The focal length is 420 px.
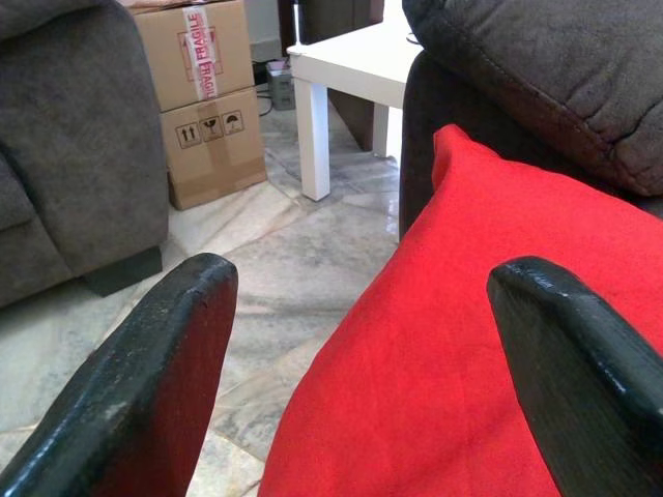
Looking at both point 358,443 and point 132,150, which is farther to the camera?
point 132,150

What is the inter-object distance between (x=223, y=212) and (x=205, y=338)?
37.84 inches

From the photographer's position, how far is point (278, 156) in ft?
3.943

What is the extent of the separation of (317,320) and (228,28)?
626mm

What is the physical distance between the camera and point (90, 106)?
606mm

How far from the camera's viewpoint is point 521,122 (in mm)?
304

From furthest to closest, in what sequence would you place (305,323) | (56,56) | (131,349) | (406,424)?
(305,323), (56,56), (406,424), (131,349)

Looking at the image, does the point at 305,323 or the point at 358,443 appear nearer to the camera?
the point at 358,443

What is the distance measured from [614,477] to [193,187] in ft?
3.317

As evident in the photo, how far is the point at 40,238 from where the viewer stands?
0.662 m

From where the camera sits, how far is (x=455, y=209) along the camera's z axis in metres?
0.279

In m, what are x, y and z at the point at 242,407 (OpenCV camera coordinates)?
(-0.138, 0.250, 0.643)

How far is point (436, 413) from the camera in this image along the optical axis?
0.248m

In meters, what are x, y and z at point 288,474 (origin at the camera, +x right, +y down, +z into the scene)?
(-0.035, 0.181, 0.329)

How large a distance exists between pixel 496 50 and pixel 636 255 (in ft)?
0.541

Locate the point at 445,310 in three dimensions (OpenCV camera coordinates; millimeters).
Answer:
(70, 41, 262)

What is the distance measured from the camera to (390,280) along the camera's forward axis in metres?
0.305

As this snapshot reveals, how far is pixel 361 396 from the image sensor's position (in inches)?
11.43

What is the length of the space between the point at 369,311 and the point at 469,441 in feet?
0.367

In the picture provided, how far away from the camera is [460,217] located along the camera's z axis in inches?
10.79

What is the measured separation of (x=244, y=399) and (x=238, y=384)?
0.028m

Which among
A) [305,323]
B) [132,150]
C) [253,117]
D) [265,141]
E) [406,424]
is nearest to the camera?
[406,424]

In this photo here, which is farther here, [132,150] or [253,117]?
[253,117]
